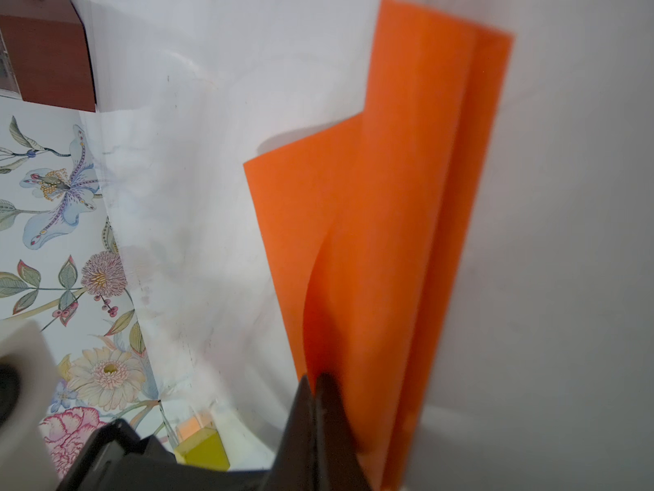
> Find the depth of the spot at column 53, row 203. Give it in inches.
19.8 in
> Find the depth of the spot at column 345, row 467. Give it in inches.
2.4 in
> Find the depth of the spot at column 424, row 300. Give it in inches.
2.4 in
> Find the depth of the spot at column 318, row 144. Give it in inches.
2.7 in
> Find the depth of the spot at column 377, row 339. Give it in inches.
2.6 in
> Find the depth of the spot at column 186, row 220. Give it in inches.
6.6 in
